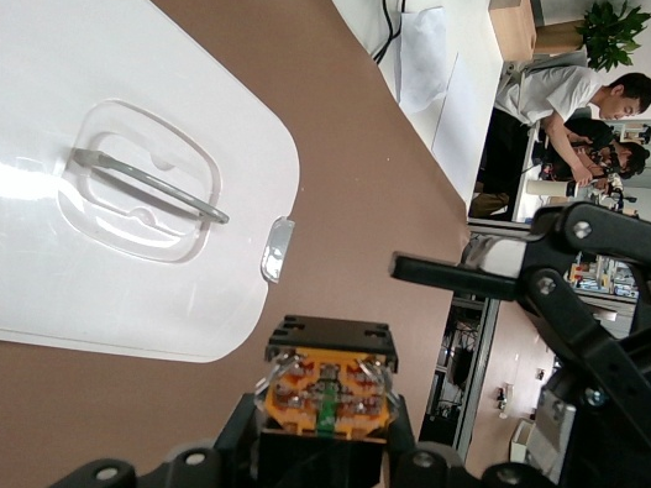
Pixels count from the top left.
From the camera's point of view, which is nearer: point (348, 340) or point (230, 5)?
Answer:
point (348, 340)
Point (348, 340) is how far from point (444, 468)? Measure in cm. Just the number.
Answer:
4.2
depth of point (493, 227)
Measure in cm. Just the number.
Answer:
138.4
